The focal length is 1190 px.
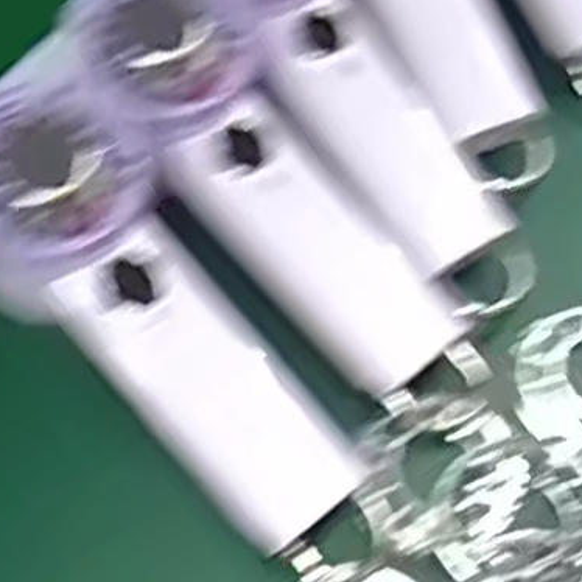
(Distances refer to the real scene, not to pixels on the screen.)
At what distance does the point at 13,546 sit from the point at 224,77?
1.447 ft

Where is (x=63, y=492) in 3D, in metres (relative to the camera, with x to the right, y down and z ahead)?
(-0.151, 0.134, 0.791)

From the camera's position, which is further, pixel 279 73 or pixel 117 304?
pixel 279 73

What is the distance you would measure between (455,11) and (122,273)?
177 mm

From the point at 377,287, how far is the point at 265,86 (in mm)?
85

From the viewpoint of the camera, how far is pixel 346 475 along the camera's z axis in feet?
1.285

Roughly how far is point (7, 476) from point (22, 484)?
0.011 m

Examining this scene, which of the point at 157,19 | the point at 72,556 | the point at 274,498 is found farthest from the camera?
the point at 72,556

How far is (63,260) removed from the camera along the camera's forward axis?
0.400 meters

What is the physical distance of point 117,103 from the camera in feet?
1.353

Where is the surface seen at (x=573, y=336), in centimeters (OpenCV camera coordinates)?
(10.4, 1.7, 43.4)

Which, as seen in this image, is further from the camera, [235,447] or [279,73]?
[279,73]

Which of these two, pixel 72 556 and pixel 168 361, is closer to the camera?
pixel 168 361

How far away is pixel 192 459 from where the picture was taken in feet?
1.282

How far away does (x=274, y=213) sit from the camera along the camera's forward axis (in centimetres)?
42.5

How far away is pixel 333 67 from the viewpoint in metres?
0.446

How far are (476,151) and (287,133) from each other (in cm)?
7.5

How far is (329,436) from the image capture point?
398mm

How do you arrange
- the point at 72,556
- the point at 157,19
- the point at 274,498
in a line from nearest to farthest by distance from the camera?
the point at 274,498 → the point at 157,19 → the point at 72,556

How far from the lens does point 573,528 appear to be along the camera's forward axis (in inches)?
15.51

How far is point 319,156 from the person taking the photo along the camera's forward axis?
439 millimetres

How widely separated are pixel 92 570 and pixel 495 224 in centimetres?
45.1

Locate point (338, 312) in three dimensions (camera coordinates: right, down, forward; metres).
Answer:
(0.017, 0.008, 0.421)
